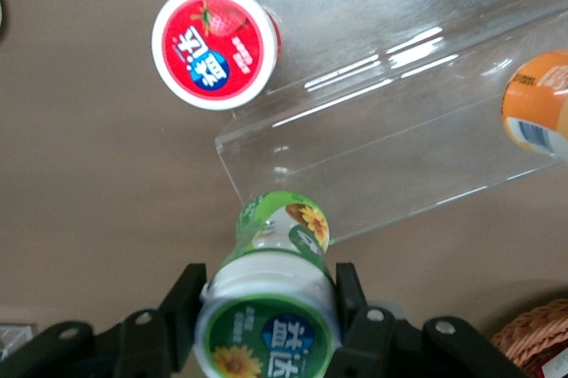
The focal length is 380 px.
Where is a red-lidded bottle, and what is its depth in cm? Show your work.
Pixel: (215, 45)
Opposite edges: (156, 19), (270, 76)
Size in pixels = √((270 - 156)² + (76 - 19)²) = 127 px
True size ≈ 5.5 cm
Depth = focal length · true size / size in pixels = 380 · 5.5 / 127 = 16.5 cm
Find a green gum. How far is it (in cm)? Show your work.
Pixel: (268, 309)
Opposite edges: (204, 287), (333, 287)
Size in pixels = 333 - 204 = 129 px
True size ≈ 4.6 cm
Depth = focal length · true size / size in pixels = 380 · 4.6 / 129 = 13.6 cm
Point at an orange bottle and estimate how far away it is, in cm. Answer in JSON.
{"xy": [558, 113], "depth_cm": 14.6}
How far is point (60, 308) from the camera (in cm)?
40.9
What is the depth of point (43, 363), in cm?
8.8
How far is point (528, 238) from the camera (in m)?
0.371
